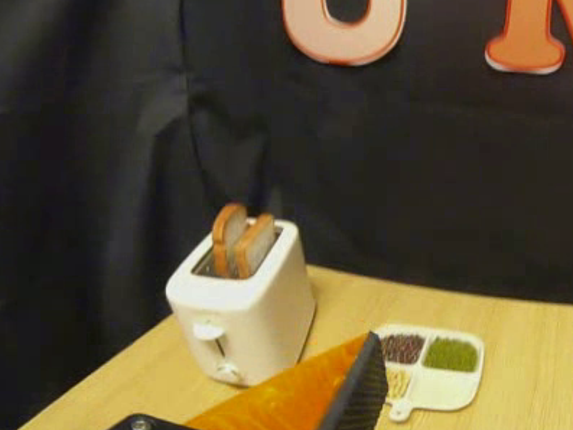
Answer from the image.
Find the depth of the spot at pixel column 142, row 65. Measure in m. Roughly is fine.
I'd say 0.92 metres.
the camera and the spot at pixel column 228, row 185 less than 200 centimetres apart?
Yes.
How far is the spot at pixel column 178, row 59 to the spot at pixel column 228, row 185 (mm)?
About 327 millimetres.
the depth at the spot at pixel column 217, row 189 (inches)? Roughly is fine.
42 inches or so.
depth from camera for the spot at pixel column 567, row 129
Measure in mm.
586 millimetres or so.
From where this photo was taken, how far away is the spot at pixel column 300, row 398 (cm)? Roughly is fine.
Looks like 12 centimetres.
